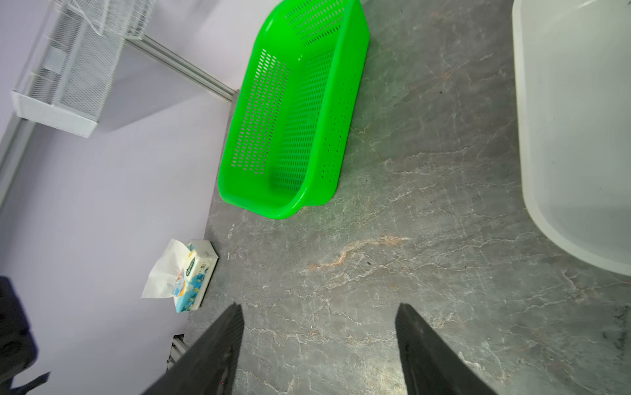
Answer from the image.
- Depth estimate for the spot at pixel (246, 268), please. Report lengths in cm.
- 47.7 centimeters
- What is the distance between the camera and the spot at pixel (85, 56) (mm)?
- 413 millimeters
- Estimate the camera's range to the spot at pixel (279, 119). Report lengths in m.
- 0.500 meters
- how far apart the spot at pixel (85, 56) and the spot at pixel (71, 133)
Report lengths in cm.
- 19.7 centimeters
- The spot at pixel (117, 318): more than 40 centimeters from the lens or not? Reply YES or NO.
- YES
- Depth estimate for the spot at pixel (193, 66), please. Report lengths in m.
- 0.697 meters
